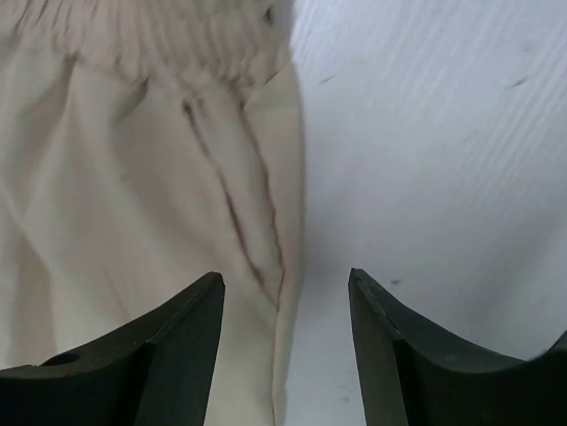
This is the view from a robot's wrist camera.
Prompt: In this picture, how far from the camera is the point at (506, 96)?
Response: 161 mm.

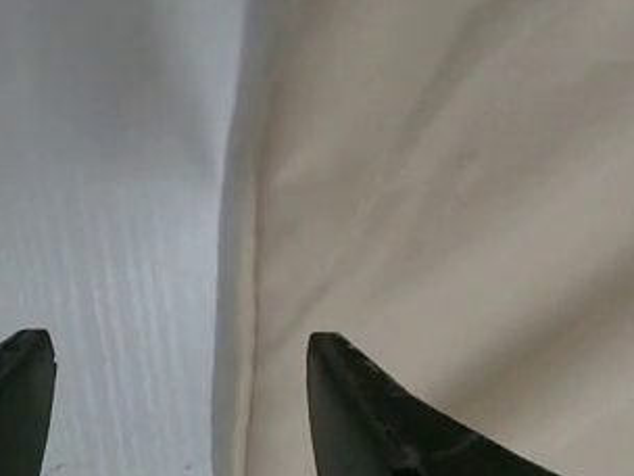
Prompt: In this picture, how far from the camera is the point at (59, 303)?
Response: 188 mm.

